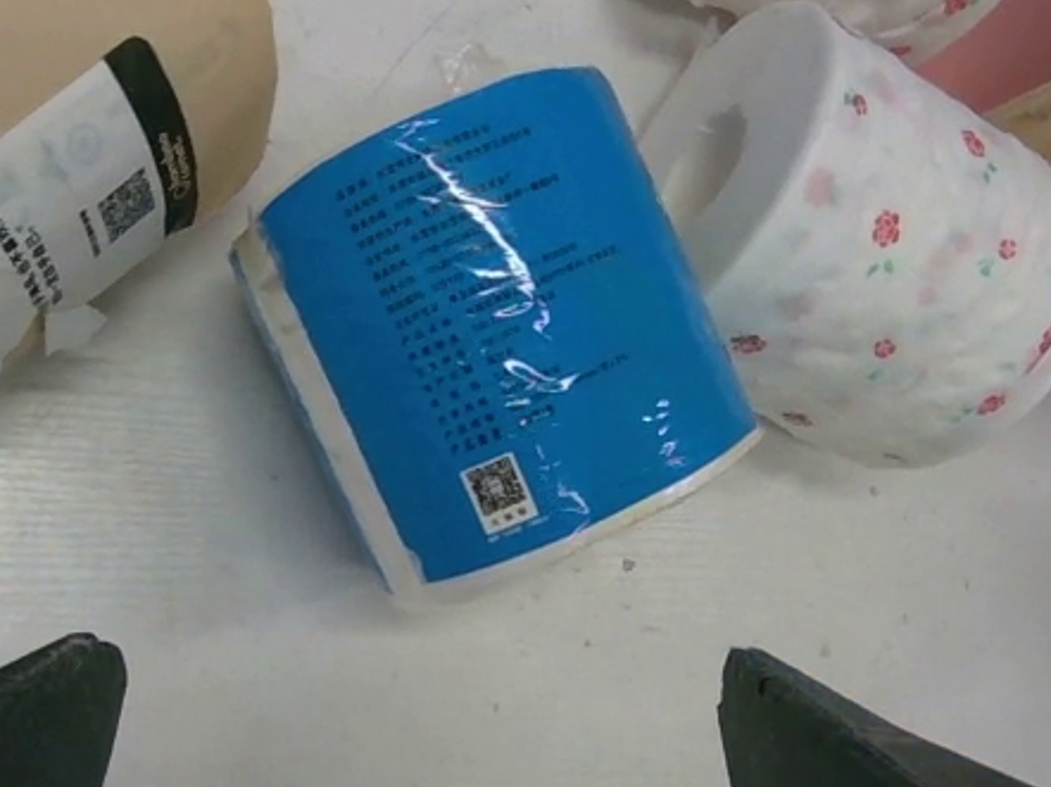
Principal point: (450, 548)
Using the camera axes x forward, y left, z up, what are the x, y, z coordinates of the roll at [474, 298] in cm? (22.6, -0.5, 5.5)
